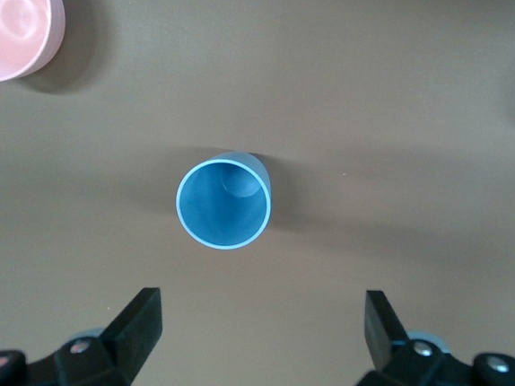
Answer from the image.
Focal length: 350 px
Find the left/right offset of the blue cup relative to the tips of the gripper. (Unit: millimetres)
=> left by 59
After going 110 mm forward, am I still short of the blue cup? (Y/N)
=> Y
